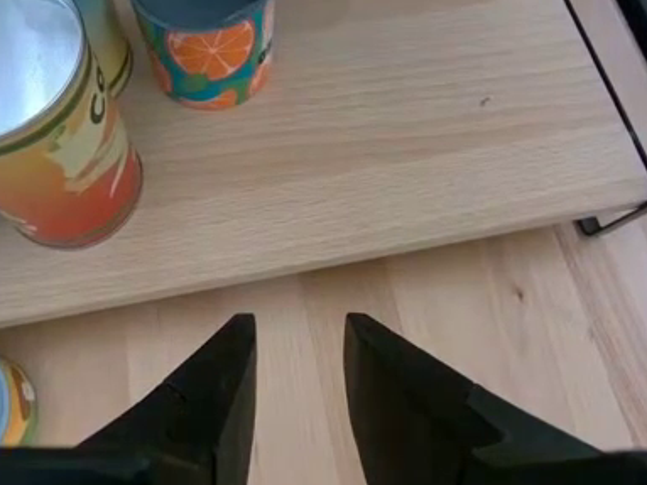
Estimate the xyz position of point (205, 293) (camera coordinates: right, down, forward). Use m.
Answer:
(-0.063, 0.027, 0.284)

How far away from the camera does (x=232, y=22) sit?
21.8 centimetres

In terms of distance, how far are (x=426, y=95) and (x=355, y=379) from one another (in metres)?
0.22

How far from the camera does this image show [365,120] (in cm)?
27.7

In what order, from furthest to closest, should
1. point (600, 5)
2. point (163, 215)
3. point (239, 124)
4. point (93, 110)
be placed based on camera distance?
point (600, 5) > point (239, 124) > point (163, 215) > point (93, 110)

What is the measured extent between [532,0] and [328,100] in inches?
5.10

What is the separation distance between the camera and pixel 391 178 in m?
0.27

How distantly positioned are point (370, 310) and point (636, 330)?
0.14m

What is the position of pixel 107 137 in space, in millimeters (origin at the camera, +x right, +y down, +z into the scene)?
(-80, -39, 193)

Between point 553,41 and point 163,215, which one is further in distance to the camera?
point 553,41

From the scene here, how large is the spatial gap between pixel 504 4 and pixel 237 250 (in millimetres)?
200

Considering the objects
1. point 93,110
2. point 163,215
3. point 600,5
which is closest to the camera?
point 93,110

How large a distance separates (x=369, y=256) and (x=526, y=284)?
0.10m

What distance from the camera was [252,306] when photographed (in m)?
0.28

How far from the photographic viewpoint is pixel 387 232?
10.14 inches

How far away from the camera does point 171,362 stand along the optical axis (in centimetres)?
27.0

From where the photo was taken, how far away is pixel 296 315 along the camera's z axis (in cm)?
28.5

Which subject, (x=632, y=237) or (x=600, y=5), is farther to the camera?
(x=600, y=5)

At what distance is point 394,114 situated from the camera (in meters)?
0.28

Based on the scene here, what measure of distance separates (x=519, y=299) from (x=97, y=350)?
22.1 cm

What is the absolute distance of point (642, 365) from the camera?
0.976ft

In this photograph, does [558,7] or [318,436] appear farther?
[558,7]

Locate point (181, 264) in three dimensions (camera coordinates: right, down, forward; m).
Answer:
(-0.064, 0.010, 0.241)
